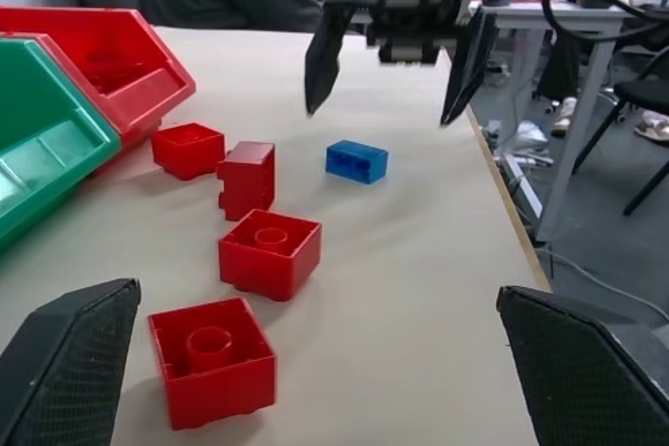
From where the picture was taken, the red blocks is about 14.7 centimeters away.
The width across the red blocks works out to 3.1 centimeters.
